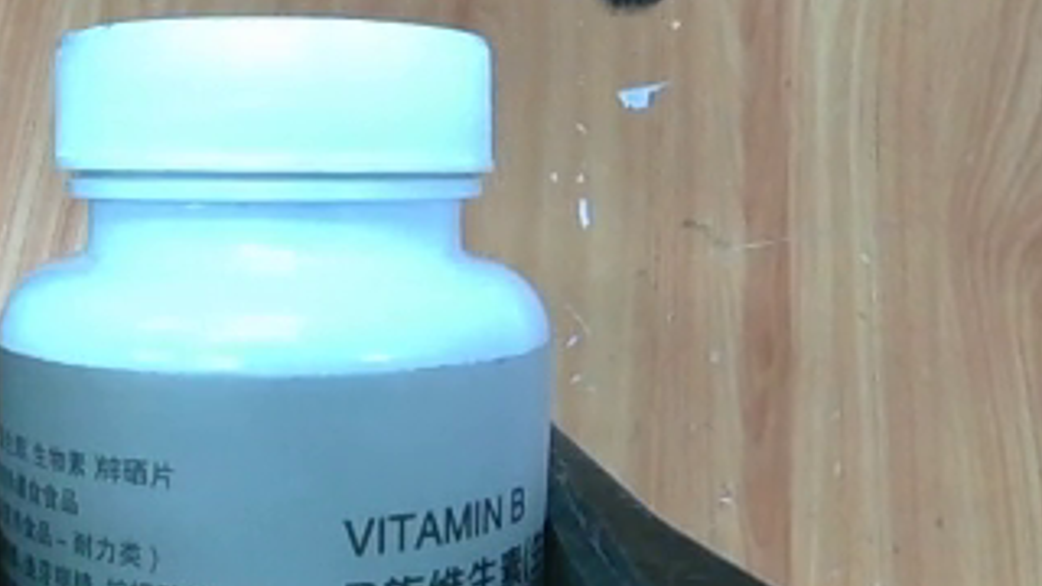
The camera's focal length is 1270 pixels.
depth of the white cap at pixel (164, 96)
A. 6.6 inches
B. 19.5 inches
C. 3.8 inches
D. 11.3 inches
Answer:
C
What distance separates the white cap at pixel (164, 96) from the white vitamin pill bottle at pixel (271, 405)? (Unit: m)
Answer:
0.025 meters.
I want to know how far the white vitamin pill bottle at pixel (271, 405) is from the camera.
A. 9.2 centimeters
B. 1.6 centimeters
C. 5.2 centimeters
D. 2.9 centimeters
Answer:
A
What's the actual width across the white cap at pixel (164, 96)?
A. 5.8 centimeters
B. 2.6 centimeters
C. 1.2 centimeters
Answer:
C
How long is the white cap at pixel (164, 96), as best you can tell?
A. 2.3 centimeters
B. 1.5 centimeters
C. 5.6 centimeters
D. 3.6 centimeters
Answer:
D
